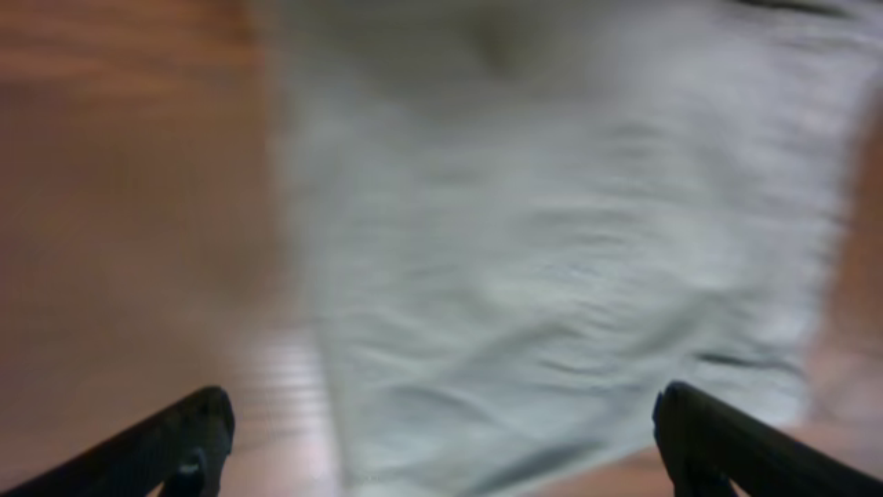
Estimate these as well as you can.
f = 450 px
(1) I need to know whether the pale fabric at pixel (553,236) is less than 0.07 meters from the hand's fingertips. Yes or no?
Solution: No
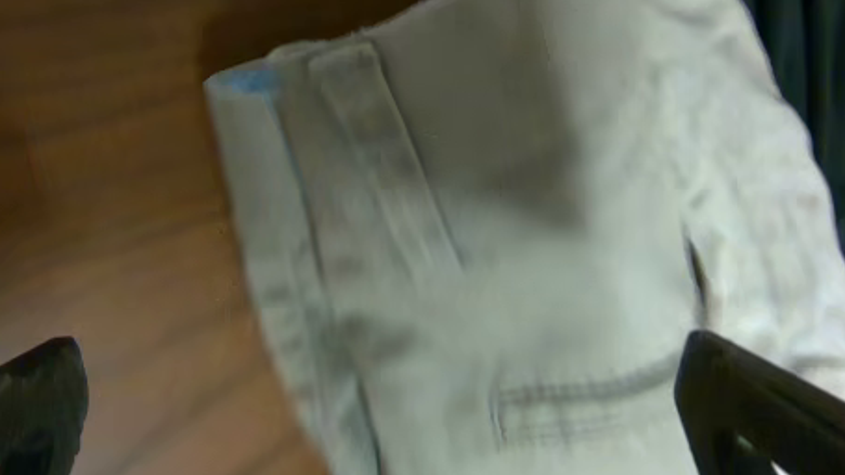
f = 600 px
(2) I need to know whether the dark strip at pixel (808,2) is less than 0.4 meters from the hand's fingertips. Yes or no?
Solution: Yes
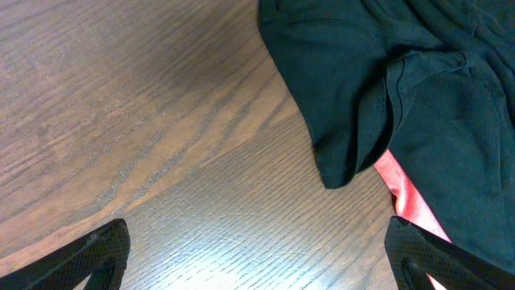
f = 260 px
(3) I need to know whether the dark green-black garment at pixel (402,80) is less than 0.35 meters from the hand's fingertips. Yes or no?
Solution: Yes
